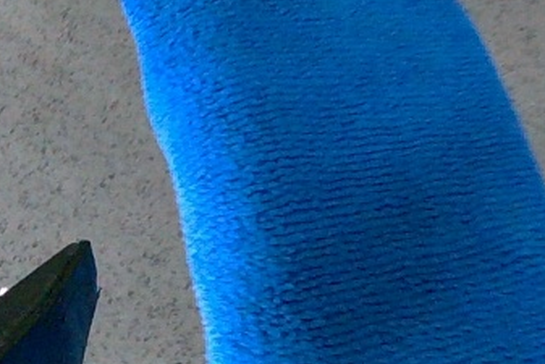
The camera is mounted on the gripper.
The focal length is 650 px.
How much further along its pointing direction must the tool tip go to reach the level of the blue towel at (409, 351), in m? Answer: Roughly 0.014 m ahead of the tips.
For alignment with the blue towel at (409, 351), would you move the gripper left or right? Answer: Easy: right.
